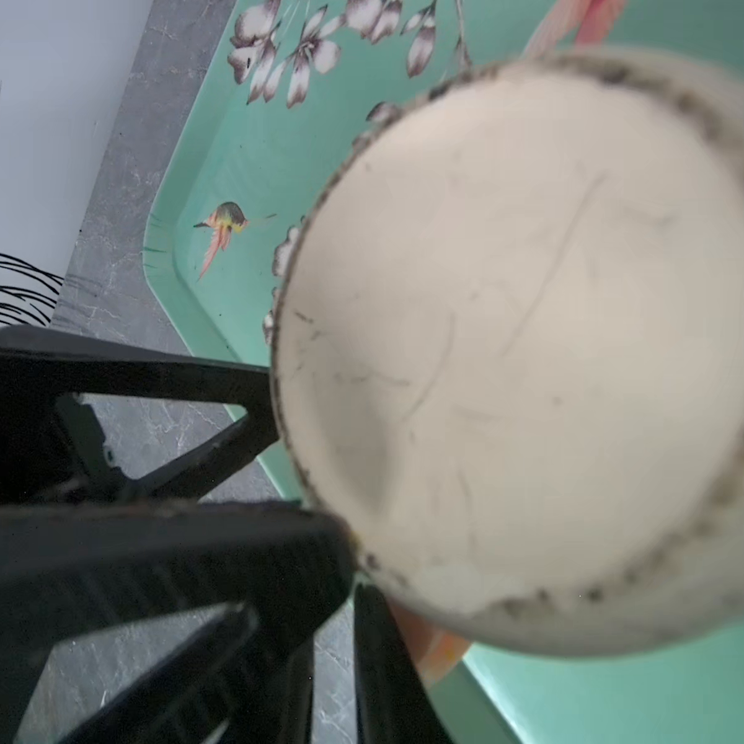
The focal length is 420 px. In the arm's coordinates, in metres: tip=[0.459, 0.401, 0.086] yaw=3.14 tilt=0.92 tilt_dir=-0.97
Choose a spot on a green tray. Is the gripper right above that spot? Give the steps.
Green tray: pixel (736, 686)
Spot straight below the gripper: (336, 607)
Error right in the picture ≈ 0.071 m
Error up in the picture ≈ -0.018 m
Picture right, in the arm's axes = (cos(yaw), sin(yaw)) = (cos(3.14), sin(3.14)) = (-1.000, 0.002)
Picture up, in the arm's axes = (-sin(yaw), cos(yaw)) = (-0.002, -1.000)
Move = error right * picture right + error up * picture up = 0.071 * (-1.000, 0.002) + (-0.018) * (-0.002, -1.000) = (-0.071, 0.018) m
Goal = tip + move = (0.459, 0.401) + (-0.071, 0.018) = (0.388, 0.419) m
Distance to move = sqrt((-0.071)^2 + 0.018^2) = 0.073 m
Lined up (within 0.02 m)? 0.073 >= 0.02, so no
